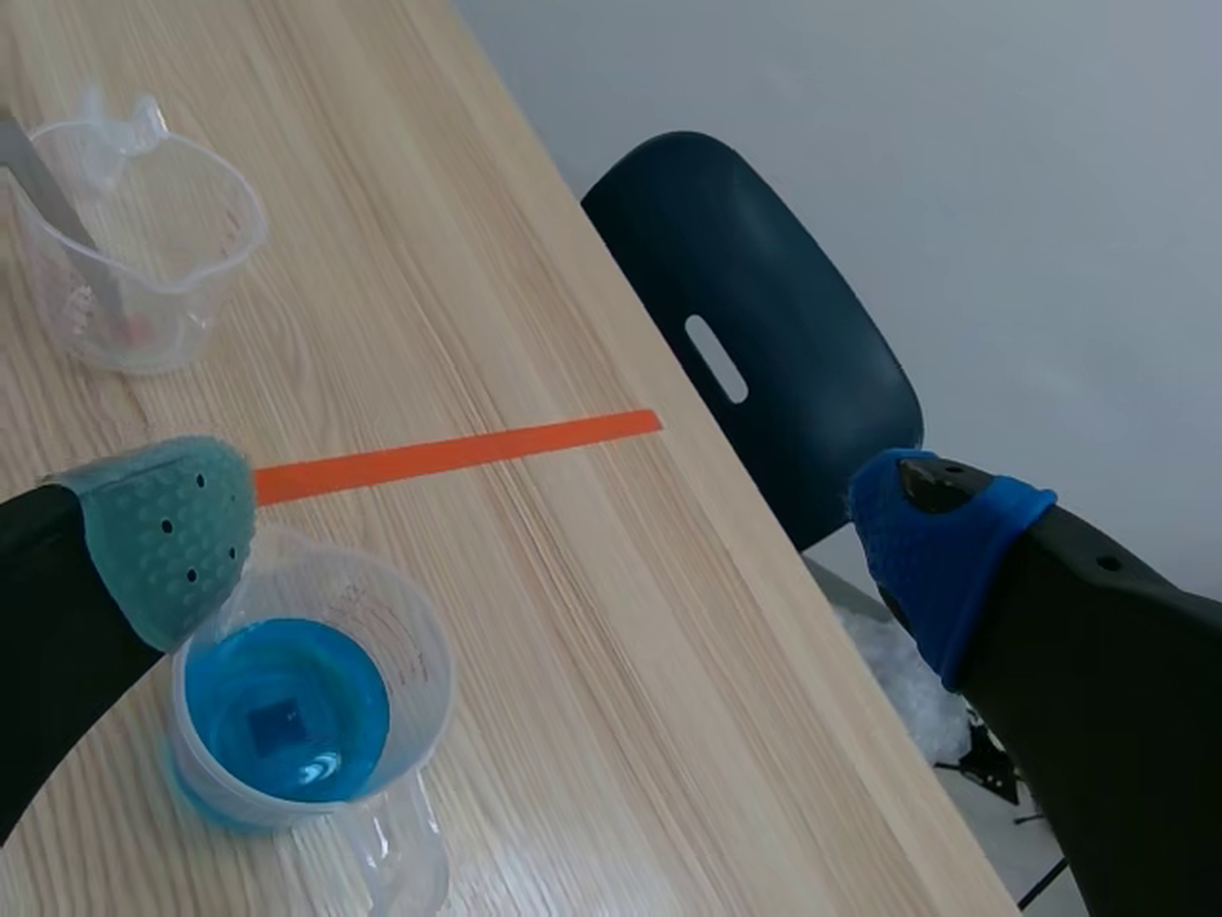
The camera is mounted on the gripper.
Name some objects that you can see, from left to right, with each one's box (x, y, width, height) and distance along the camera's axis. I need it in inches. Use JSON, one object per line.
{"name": "gray stirring stick", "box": [0, 105, 126, 226], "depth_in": 11.9}
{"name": "clear plastic measuring cup", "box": [15, 90, 252, 284], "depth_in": 16.1}
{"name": "clear plastic measuring cup", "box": [170, 527, 283, 388], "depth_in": 12.3}
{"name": "orange tape strip", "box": [254, 409, 407, 97], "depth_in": 15.0}
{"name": "dark blue chair", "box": [582, 132, 340, 418], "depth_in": 29.0}

